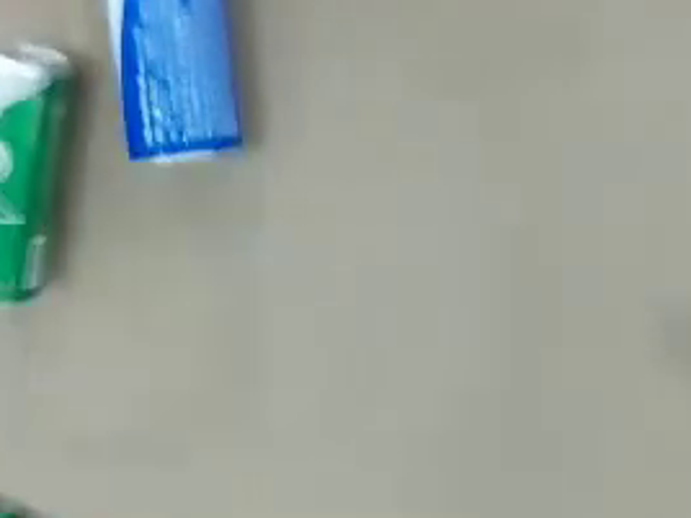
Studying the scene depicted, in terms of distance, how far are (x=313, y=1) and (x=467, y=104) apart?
3.22 inches

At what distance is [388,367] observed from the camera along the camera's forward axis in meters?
0.402

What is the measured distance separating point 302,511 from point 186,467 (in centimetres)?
7.3

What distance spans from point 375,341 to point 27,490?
0.920ft

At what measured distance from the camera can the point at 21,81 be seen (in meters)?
0.432

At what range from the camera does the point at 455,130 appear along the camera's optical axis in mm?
368

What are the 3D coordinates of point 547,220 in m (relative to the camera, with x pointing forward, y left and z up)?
(0.354, -0.078, 0.016)

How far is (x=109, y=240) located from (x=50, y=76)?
3.57 inches

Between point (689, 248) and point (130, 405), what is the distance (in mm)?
300

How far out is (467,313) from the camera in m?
0.378

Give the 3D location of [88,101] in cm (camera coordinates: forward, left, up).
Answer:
(46.0, 12.9, 8.2)

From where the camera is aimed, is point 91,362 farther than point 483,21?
Yes

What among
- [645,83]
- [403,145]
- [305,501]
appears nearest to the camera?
[645,83]

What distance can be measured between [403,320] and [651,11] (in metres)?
0.163

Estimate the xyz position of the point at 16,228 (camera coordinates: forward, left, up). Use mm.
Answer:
(456, 167, 18)

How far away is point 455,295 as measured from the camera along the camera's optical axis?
1.245ft

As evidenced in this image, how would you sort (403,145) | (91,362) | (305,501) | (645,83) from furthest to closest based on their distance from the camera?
(91,362)
(305,501)
(403,145)
(645,83)

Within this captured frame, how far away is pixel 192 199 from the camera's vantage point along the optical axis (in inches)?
17.29

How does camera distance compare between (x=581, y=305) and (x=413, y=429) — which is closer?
(x=581, y=305)

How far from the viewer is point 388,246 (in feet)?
1.286

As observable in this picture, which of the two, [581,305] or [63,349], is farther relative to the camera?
[63,349]

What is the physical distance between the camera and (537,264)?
36.0 centimetres

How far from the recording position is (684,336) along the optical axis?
0.335 meters
